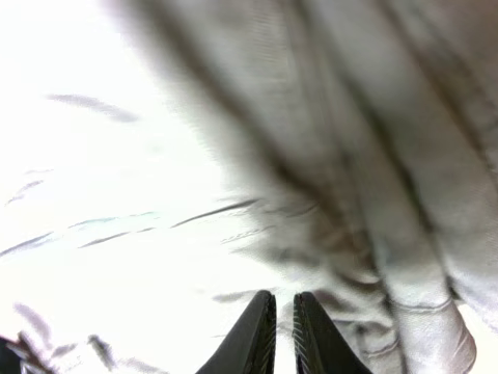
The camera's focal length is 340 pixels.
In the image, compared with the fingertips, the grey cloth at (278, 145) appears higher.
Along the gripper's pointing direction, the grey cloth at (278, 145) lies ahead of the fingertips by 34 mm.
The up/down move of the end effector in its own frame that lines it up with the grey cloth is 37 mm up.
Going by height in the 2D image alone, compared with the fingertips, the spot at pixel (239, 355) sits lower.
